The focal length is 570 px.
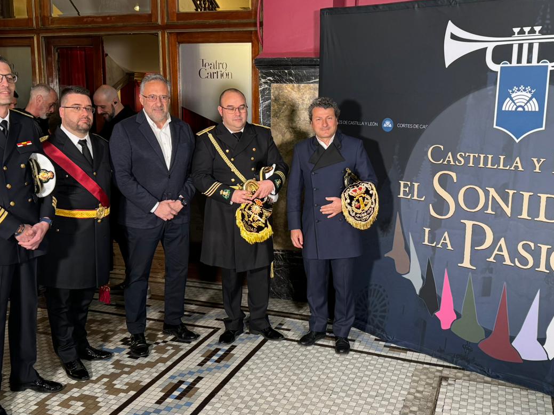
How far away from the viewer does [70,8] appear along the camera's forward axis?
499 cm

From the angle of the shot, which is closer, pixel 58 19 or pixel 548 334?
pixel 548 334

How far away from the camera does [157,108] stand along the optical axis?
3294 mm

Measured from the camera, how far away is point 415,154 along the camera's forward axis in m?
3.37

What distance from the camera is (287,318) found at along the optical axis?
4.02 meters

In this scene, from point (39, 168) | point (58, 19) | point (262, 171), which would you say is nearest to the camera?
point (39, 168)

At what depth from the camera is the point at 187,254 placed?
142 inches

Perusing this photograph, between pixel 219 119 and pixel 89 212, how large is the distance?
6.28 feet

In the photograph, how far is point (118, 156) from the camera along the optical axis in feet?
10.7

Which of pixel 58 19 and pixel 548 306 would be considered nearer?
pixel 548 306

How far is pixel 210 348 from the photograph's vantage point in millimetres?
3506

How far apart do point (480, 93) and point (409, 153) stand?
1.79 ft

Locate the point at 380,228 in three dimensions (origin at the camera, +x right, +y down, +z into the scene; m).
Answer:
(0.66, 0.13, 3.60)

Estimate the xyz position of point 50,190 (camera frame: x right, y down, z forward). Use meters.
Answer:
(-1.11, -0.08, 2.82)

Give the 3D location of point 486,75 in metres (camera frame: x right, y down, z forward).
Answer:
(1.13, -0.71, 3.02)

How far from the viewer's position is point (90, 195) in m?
3.07

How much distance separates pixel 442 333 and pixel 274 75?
217 cm

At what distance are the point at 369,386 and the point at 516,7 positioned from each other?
2.13m

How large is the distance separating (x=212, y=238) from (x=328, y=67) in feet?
4.45

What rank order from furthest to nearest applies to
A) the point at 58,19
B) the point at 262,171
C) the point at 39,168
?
the point at 58,19, the point at 262,171, the point at 39,168

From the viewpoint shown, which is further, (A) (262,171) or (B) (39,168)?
(A) (262,171)

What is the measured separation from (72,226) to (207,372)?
43.0 inches

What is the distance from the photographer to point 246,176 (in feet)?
11.3
